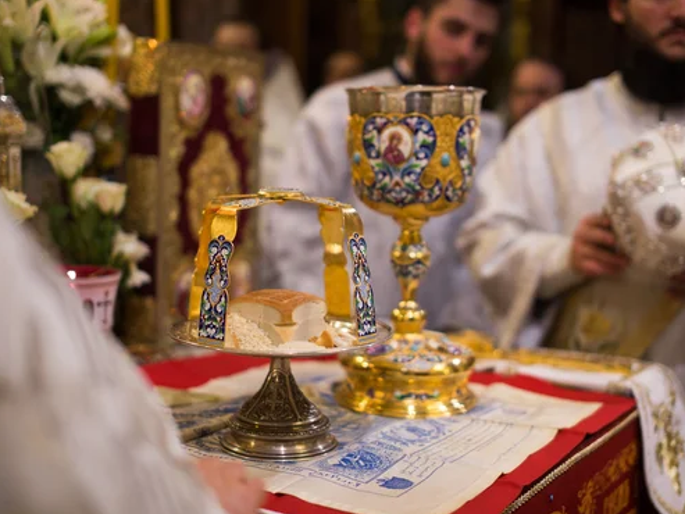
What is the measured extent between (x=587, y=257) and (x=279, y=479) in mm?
1149

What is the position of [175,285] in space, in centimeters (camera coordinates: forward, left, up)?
(222, 40, -7)

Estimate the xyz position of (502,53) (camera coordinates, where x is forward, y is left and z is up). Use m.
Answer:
(5.15, -0.90, 1.15)

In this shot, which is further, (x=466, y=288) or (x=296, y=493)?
(x=466, y=288)

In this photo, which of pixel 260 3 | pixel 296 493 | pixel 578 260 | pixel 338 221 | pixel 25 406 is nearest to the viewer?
pixel 25 406

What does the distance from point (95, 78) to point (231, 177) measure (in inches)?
20.6

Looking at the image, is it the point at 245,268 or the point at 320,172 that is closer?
the point at 245,268

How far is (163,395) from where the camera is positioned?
1.68m

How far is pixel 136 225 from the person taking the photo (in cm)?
220

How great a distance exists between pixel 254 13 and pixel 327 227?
374 cm

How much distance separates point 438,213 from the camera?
5.50ft

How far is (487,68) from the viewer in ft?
16.6

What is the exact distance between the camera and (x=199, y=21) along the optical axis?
13.4 ft

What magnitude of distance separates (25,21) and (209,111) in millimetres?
559

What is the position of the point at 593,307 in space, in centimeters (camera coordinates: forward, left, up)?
(237, -66, -13)

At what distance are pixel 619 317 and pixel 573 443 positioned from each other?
89 cm

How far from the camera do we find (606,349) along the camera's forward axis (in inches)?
92.7

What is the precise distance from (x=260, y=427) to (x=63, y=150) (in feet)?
2.68

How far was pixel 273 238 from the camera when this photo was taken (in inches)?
133

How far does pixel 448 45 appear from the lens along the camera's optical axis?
3301mm

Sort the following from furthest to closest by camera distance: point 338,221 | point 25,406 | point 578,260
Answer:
1. point 578,260
2. point 338,221
3. point 25,406

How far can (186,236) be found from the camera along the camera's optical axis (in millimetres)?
2238

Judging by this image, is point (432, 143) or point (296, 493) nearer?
point (296, 493)
